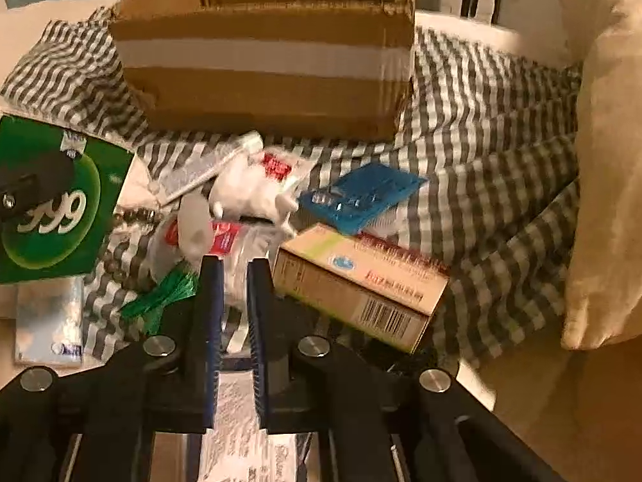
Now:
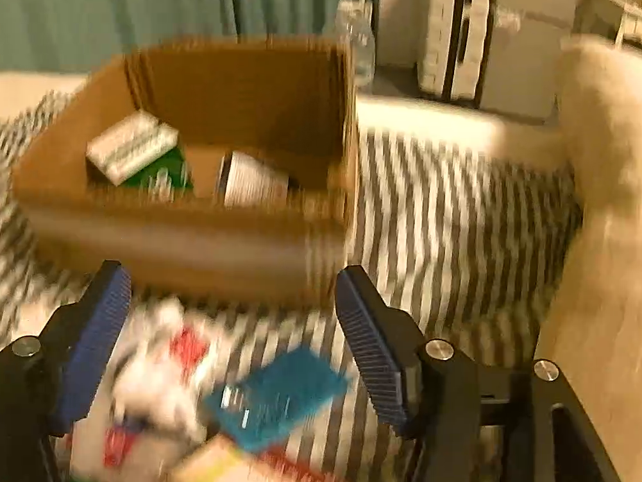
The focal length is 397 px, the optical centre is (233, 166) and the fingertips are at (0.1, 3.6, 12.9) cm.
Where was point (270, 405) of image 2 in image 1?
[359, 196]
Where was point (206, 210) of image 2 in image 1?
[302, 13]
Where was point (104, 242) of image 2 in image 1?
[200, 66]
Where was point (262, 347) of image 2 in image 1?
[338, 165]
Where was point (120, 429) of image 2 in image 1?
[223, 222]
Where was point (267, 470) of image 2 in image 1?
[370, 245]
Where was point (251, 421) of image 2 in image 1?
[344, 209]
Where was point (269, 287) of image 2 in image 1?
[343, 109]
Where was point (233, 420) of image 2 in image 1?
[327, 209]
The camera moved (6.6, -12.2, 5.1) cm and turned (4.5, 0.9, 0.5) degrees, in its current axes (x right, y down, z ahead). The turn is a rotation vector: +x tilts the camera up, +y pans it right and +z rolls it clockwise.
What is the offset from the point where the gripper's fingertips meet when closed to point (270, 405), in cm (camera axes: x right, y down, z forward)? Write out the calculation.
In image 1: (359, 196)
Lens distortion: too large to triangulate
Depth by eye ≈ 24.1 cm
Right of the camera ≈ 2.6 cm
Down from the camera ≈ 16.7 cm
Offset = (right, down, depth) - fingertips = (2.6, 16.7, 24.1) - (0.1, 3.6, 12.9) = (2.5, 13.1, 11.2) cm
Between the fingers? no
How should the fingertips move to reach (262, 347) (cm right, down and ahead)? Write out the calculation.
In image 1: (338, 165)
Lens distortion: too large to triangulate
Depth by eye ≈ 30.0 cm
Right of the camera ≈ 2.4 cm
Down from the camera ≈ 14.8 cm
Offset = (right, down, depth) - fingertips = (2.4, 14.8, 30.0) - (0.1, 3.6, 12.9) = (2.3, 11.2, 17.1) cm
Between the fingers? no
